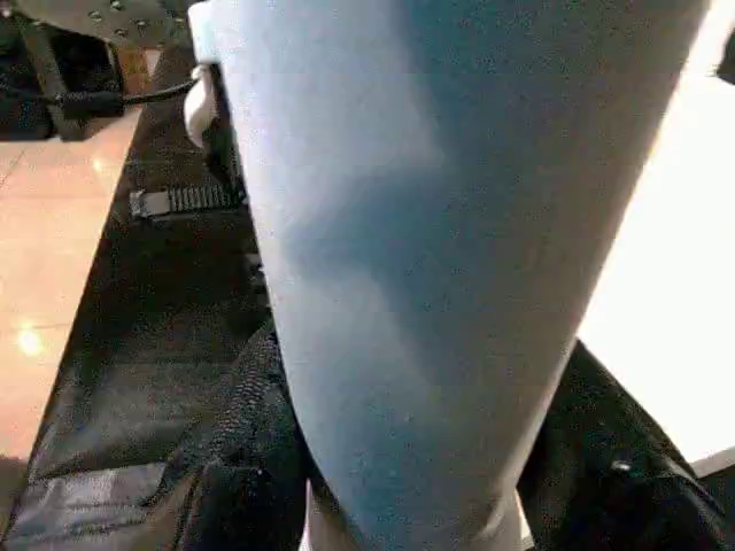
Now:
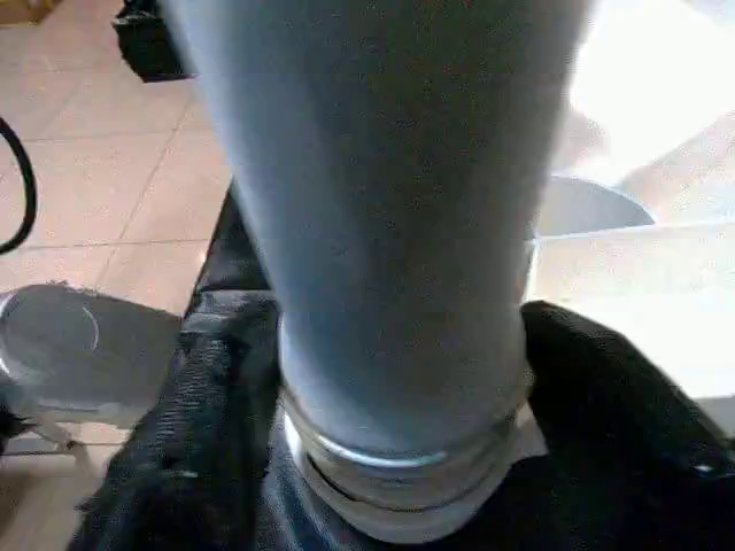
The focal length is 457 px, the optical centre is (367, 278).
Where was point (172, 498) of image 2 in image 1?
on the gripper
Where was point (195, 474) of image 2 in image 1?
out of view
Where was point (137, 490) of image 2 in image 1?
on the gripper
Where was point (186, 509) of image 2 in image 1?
out of view
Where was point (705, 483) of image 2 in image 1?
on the gripper
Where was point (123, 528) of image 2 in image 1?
on the gripper
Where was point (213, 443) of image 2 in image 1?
on the gripper
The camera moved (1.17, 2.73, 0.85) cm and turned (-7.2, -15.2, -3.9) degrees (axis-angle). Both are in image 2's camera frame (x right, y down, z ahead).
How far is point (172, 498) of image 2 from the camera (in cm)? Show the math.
Match in image 1: it moves with the camera, so can't triangulate
Estimated depth ≈ 5.6 cm
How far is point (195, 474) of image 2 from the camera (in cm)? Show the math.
Match in image 1: out of view, so can't triangulate
Estimated depth ≈ 5.9 cm
